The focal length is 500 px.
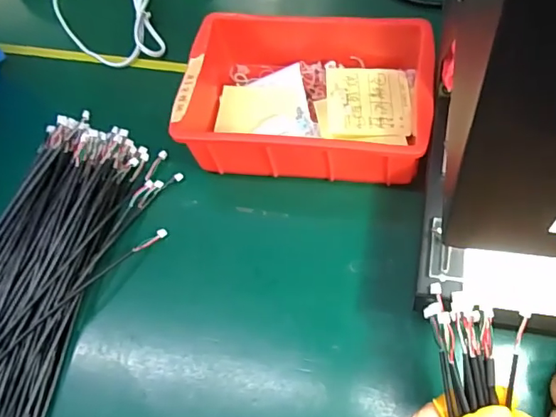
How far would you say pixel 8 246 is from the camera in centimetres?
42.6

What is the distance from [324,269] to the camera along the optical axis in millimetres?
383

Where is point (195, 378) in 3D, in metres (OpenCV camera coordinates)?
(-0.056, 0.122, 0.367)

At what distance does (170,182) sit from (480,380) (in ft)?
0.978

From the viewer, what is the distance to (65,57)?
0.542m

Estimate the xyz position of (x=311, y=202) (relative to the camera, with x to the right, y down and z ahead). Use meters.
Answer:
(0.031, -0.005, 0.414)

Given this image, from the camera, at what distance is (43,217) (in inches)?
17.04

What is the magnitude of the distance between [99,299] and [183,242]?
0.077 meters

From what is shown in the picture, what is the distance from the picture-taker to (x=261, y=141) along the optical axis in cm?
41.1

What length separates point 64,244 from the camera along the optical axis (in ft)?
1.398

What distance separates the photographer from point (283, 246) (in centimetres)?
40.0

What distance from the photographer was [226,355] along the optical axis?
0.370 meters

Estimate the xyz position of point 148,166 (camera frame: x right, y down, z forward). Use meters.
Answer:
(-0.111, -0.037, 0.465)

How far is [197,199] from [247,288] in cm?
9.5

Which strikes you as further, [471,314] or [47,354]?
[47,354]

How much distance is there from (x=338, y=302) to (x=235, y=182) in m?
0.140

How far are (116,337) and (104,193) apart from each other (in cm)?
12.1

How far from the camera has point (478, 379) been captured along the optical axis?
0.269 m

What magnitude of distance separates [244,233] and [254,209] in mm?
23
